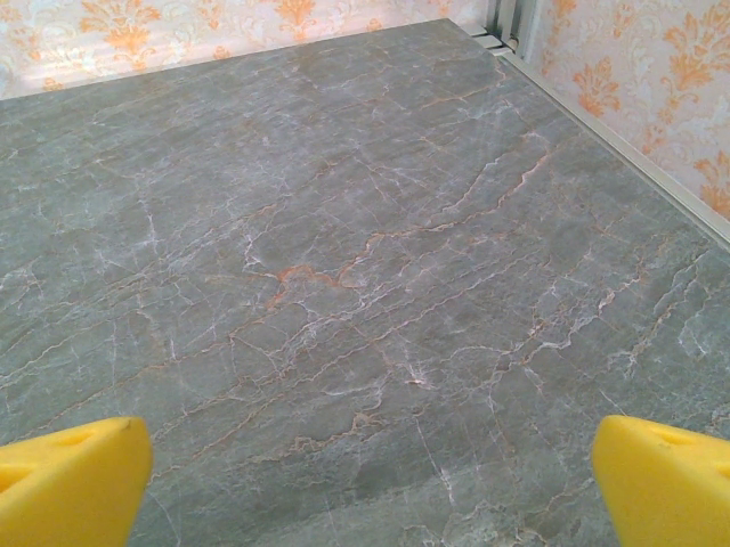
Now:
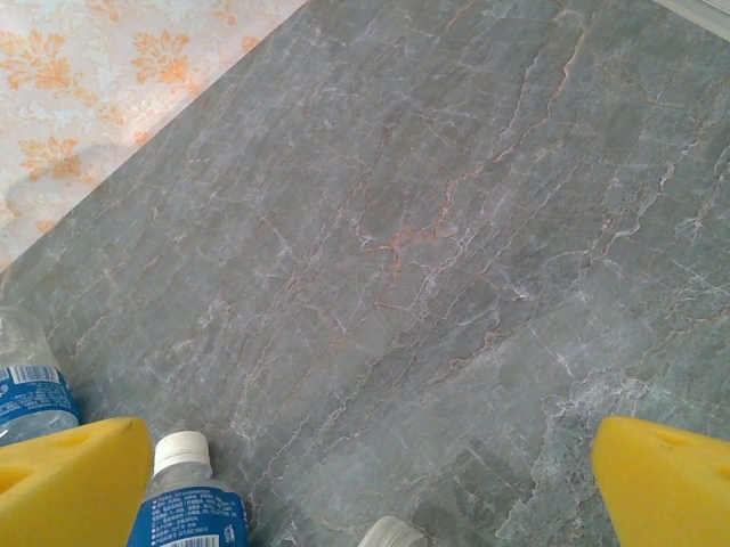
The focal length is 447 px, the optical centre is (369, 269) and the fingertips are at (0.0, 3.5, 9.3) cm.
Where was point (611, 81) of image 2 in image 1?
[565, 200]
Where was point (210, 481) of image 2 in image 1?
out of view
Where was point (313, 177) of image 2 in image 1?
[224, 181]
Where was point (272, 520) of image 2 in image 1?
out of view
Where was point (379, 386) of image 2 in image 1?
[183, 446]
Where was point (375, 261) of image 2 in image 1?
[254, 287]
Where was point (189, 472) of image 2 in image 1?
out of view
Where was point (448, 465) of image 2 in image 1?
out of view
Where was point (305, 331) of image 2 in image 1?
[120, 341]
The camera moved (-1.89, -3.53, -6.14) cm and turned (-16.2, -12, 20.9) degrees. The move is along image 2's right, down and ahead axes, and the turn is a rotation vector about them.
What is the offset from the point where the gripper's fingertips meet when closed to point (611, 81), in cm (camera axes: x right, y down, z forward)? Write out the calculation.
Same point in image 1: (565, 200)
Lens distortion: small
Without the rotation = (565, 200) rotated by (16.2, 12, -20.9) degrees = (646, -62)
Shift in y = -62 - 81 = -143 px
Pixels from centre = -62 - 269 = -331 px
Depth = (focal length * move down - pixels from centre * move ahead) / shift = (447 * (-3.53) - (-331) * (-6.14)) / (-143) = (-1577.91 - 2032.34) / (-143) = -3610.25 / (-143) = 25.2 cm
Right of the camera ≈ 13.8 cm
Down from the camera ≈ -10.8 cm
Offset = (right, down, depth) - fingertips = (13.8, -10.8, 25.2) - (0.0, 3.5, 9.3) = (13.8, -14.3, 15.9) cm
Between the fingers? no
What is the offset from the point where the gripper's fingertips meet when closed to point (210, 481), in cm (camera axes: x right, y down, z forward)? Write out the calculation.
Same point in image 1: out of view, so can't triangulate
Depth by eye ≈ 23.8 cm
Right of the camera ≈ -8.6 cm
Down from the camera ≈ 11.4 cm
Offset = (right, down, depth) - fingertips = (-8.6, 11.4, 23.8) - (0.0, 3.5, 9.3) = (-8.6, 7.9, 14.5) cm
Between the fingers? no
